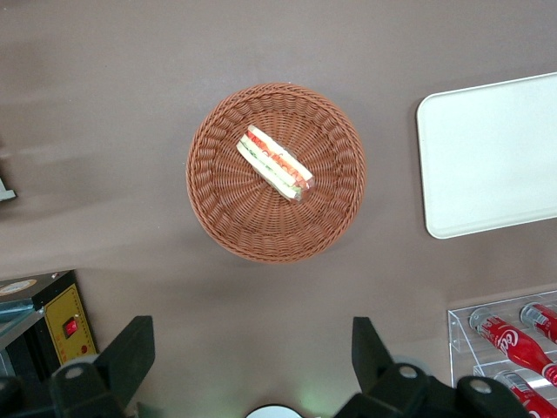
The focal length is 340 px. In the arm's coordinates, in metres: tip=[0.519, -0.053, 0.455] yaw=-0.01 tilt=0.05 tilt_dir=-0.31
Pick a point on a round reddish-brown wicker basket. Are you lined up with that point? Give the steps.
Round reddish-brown wicker basket: pixel (225, 200)
Going straight down, the gripper lands at: (260, 198)
Gap right in the picture ≈ -0.062 m
Gap up in the picture ≈ -0.003 m
Picture right, in the arm's axes = (cos(yaw), sin(yaw)) = (cos(-0.01), sin(-0.01)) = (1.000, -0.010)
Picture up, in the arm's axes = (-sin(yaw), cos(yaw)) = (0.010, 1.000)
Move = gap right * picture right + gap up * picture up = -0.062 * (1.000, -0.010) + (-0.003) * (0.010, 1.000) = (-0.062, -0.002) m
New position = tip + move = (0.519, -0.053) + (-0.062, -0.002) = (0.457, -0.055) m
Distance to move = sqrt((-0.062)^2 + (-0.002)^2) = 0.062 m
Lined up (within 0.02 m)? 0.062 >= 0.02, so no
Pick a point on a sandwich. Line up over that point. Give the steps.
Sandwich: pixel (274, 162)
Going straight down, the gripper lands at: (260, 198)
Gap right in the picture ≈ 0.022 m
Gap up in the picture ≈ 0.065 m
Picture right, in the arm's axes = (cos(yaw), sin(yaw)) = (cos(-0.01), sin(-0.01)) = (1.000, -0.010)
Picture up, in the arm's axes = (-sin(yaw), cos(yaw)) = (0.010, 1.000)
Move = gap right * picture right + gap up * picture up = 0.022 * (1.000, -0.010) + 0.065 * (0.010, 1.000) = (0.023, 0.065) m
New position = tip + move = (0.519, -0.053) + (0.023, 0.065) = (0.542, 0.012) m
Distance to move = sqrt(0.023^2 + 0.065^2) = 0.069 m
Lined up before the move (within 0.02 m)? 0.069 >= 0.02, so no
